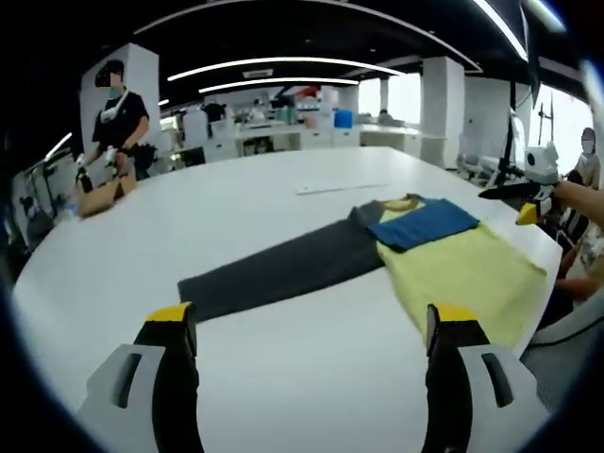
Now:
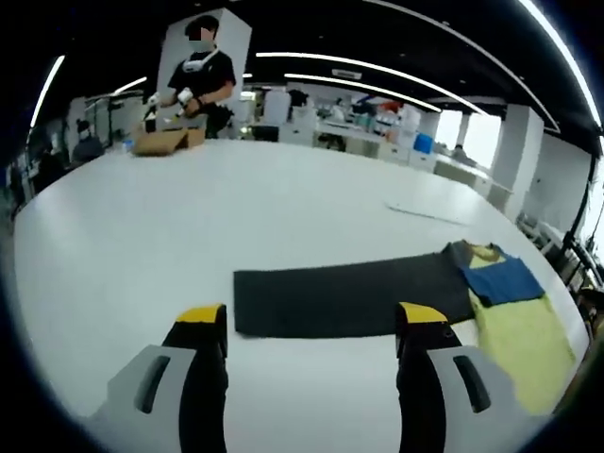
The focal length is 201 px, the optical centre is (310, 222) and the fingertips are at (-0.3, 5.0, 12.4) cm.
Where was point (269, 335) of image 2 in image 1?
[208, 317]
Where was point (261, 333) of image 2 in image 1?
[203, 318]
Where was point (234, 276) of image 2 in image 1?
[179, 285]
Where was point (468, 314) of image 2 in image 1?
[377, 263]
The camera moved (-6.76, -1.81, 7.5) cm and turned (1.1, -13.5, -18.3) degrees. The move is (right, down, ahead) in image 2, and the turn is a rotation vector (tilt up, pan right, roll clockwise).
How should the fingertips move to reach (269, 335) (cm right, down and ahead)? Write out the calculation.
Match in image 1: (208, 317)
Lens distortion: large, but it mostly cancels out here
Without the rotation = (208, 317) rotated by (-1.1, 13.5, 18.3) degrees = (239, 286)
Disparity in y = 286 - 335 = -49 px
Pixels from centre = 286 - 222 = 64 px
Depth = (focal length * move down - pixels from centre * move ahead) / disparity = (201 * (-1.81) - 64 * 7.5) / (-49) = (-363.81 - 480) / (-49) = -843.81 / (-49) = 17.2 cm
Right of the camera: about -4.0 cm
Down from the camera: about 11.1 cm
From the fingertips = (right, down, depth) - fingertips = (-4.0, 11.1, 17.2) - (-0.3, 5.0, 12.4) = (-3.7, 6.1, 4.8) cm
Between the fingers? no
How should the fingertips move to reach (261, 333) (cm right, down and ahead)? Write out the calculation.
Match in image 1: (203, 318)
Lens distortion: large, but it mostly cancels out here
Without the rotation = (203, 318) rotated by (-1.1, 13.5, 18.3) degrees = (235, 285)
Disparity in y = 285 - 333 = -48 px
Pixels from centre = 285 - 222 = 63 px
Depth = (focal length * move down - pixels from centre * move ahead) / disparity = (201 * (-1.81) - 63 * 7.5) / (-48) = (-363.81 - 472.5) / (-48) = -836.31 / (-48) = 17.4 cm
Right of the camera: about -4.8 cm
Down from the camera: about 11.0 cm
From the fingertips = (right, down, depth) - fingertips = (-4.8, 11.0, 17.4) - (-0.3, 5.0, 12.4) = (-4.5, 6.0, 5.0) cm
Between the fingers? no
